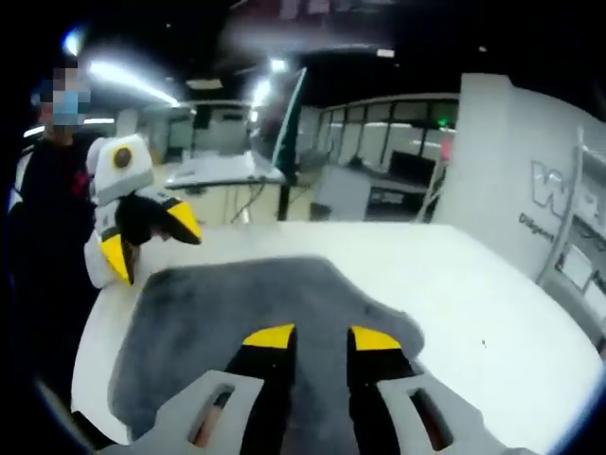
Query: please estimate depth for the white bench at (473, 313)
A. 13 centimetres
B. 27 centimetres
C. 6 centimetres
D. 3 centimetres
Result: B
Query: The point at (290, 238) — depth?
A. 44 centimetres
B. 27 centimetres
C. 115 centimetres
D. 71 centimetres
Result: A
Query: How far off is the point at (231, 306) from whoever took this picture?
A. 3 centimetres
B. 6 centimetres
C. 23 centimetres
D. 12 centimetres
Result: C
Query: camera to the point at (375, 209) distance pls
A. 133 centimetres
B. 215 centimetres
Result: B
Query: In this picture, how far from the camera is the point at (315, 213)?
A. 235 centimetres
B. 110 centimetres
C. 499 centimetres
D. 52 centimetres
Result: A
Query: Please determine whether the towel at (237, 313) is closer to the camera than the point at (371, 255).
A. No
B. Yes
Result: B
Query: Tell me how far into the scene the point at (357, 165) sits, measured from the camera.
A. 252 centimetres
B. 1056 centimetres
C. 406 centimetres
D. 655 centimetres
Result: A
